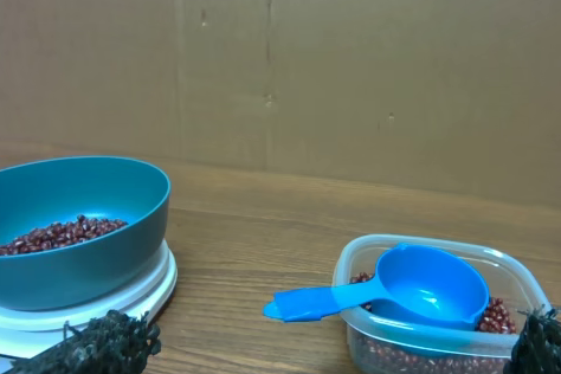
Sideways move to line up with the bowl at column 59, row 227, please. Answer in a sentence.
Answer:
Seen from the wrist camera, the bowl is offset from the fingertips by 24.1 centimetres to the left.
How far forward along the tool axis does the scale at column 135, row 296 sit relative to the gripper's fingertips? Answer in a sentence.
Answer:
Looking down the gripper's axis, the fingertips are behind the scale by 17.1 centimetres.
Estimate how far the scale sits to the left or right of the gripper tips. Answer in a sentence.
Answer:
Measured sideways from the fingers, the position of the scale is 16.0 centimetres to the left.
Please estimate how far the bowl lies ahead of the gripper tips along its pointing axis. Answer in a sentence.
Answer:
The approach-axis offset between the TCP and the bowl is 21.7 centimetres.
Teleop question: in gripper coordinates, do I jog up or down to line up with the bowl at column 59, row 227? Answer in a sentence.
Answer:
For pointing at the bowl at column 59, row 227, the required vertical shift in the end effector's frame is down.
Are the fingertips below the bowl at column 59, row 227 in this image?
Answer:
Yes.
